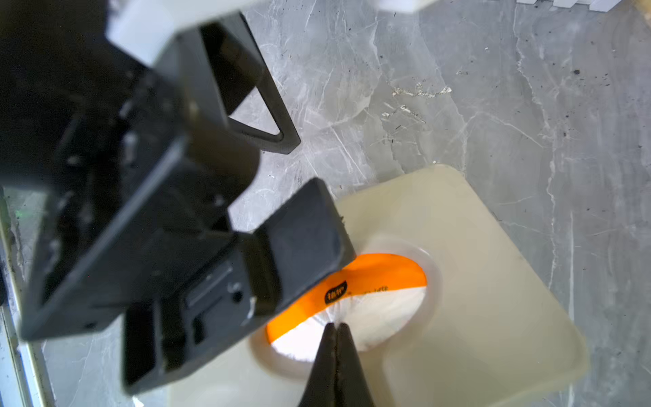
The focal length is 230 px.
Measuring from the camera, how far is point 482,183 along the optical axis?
23.0cm

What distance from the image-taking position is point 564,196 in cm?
22.6

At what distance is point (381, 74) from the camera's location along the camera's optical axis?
249 millimetres

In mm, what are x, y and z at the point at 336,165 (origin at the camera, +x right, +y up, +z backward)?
(5, 37, -239)

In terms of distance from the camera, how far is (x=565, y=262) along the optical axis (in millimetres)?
218

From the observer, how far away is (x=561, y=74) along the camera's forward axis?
0.789ft

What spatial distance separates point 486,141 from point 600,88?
13.2 cm

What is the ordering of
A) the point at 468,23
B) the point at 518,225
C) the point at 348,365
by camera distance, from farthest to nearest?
the point at 468,23
the point at 518,225
the point at 348,365

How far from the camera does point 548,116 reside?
0.774 ft

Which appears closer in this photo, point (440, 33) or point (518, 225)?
point (518, 225)

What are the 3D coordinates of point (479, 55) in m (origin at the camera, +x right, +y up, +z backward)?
(0.159, 0.149, -0.247)

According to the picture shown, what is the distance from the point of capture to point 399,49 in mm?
252

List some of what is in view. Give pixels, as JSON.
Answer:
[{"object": "orange wrapper", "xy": [369, 274]}]

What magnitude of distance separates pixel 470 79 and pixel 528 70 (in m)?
0.06

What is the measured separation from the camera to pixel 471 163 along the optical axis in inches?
9.18

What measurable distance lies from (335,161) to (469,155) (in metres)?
0.14

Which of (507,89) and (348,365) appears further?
(507,89)

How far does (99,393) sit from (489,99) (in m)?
0.48
